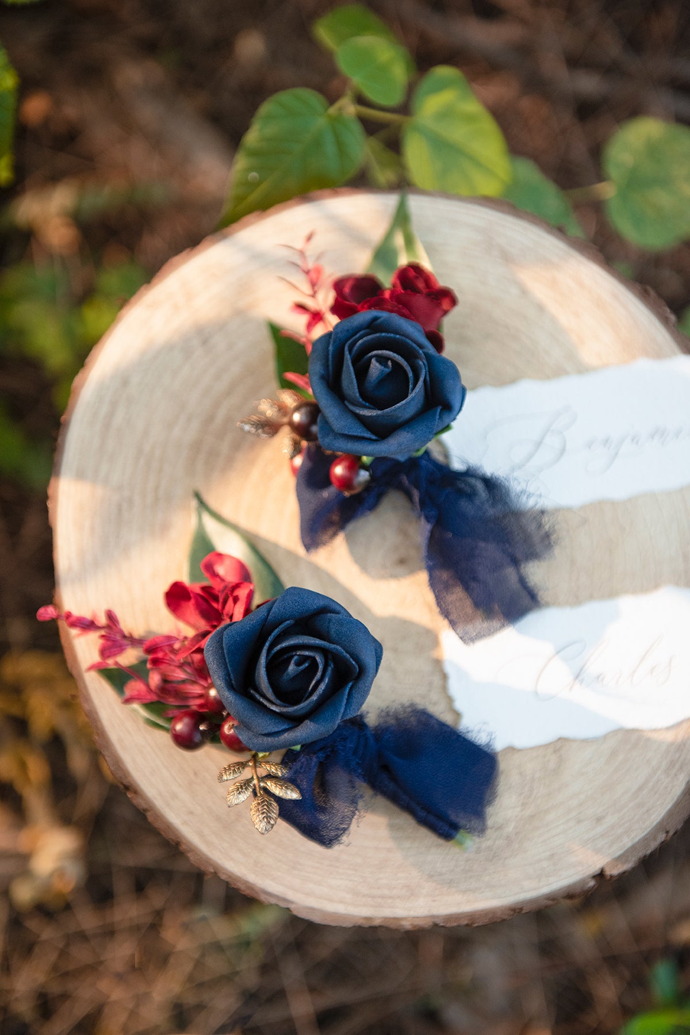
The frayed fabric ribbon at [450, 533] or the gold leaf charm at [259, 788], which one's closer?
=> the gold leaf charm
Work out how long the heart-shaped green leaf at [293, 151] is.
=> 0.091 m
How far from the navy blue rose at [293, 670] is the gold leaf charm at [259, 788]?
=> 0.067 m
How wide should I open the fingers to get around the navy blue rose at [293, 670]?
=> 0.061 m
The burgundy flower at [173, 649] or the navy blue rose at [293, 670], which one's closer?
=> the navy blue rose
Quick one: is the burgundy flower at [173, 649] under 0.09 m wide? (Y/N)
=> Y
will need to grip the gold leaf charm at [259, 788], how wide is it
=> 0.029 m
